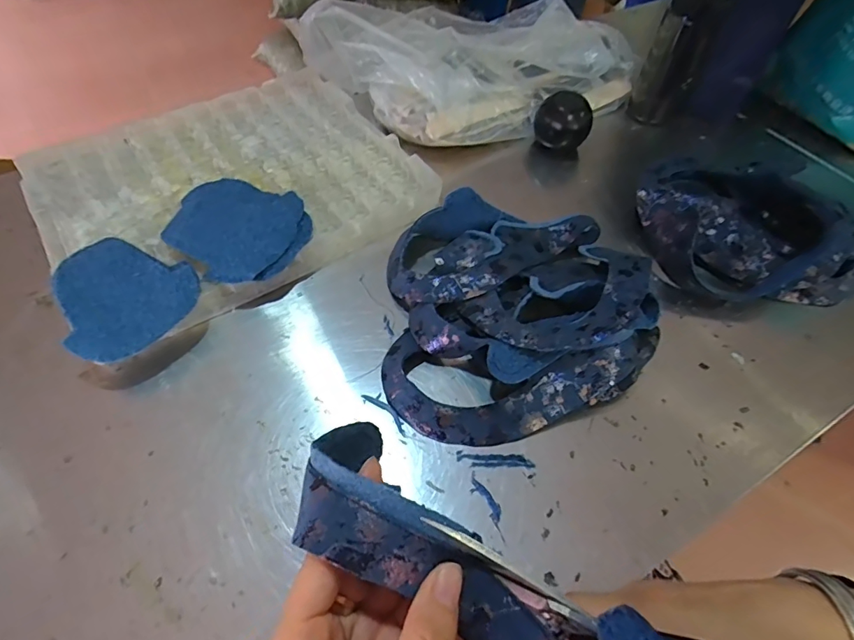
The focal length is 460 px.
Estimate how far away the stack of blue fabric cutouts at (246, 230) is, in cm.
54.2
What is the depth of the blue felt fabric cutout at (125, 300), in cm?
46.9
